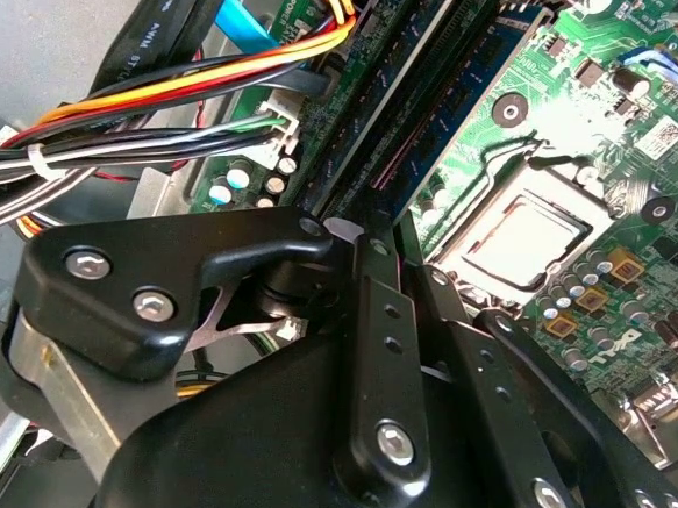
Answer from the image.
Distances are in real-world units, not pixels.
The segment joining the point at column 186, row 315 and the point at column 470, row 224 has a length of 13 centimetres.
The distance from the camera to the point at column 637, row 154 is 16 centimetres.
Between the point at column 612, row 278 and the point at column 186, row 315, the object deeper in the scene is the point at column 612, row 278.
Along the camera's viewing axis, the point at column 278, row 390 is 8 centimetres out.
